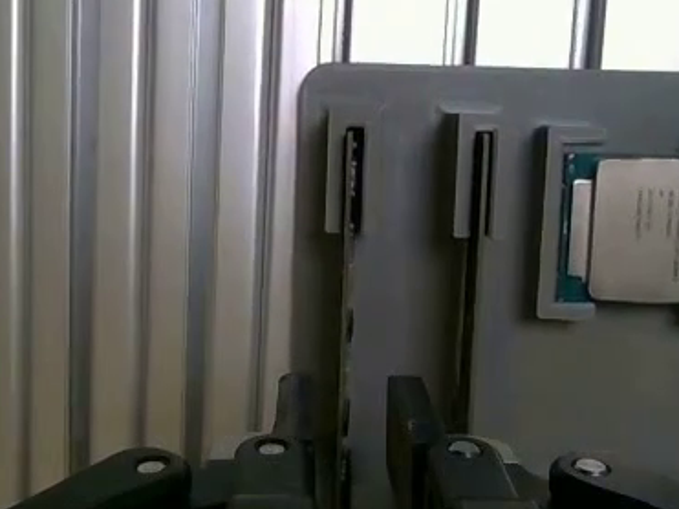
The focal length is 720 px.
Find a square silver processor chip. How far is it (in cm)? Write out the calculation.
Pixel: (657, 215)
Edges: (652, 303), (661, 159)
Apparent size = √((661 - 652)² + (303 - 159)²) = 144 px
Physical size ≈ 4.3 cm
Distance from the camera = focal length × physical size / apparent size = 720 × 4.3 / 144 = 21.5 cm
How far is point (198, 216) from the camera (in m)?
0.238
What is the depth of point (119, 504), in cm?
9.4
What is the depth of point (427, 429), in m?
0.127
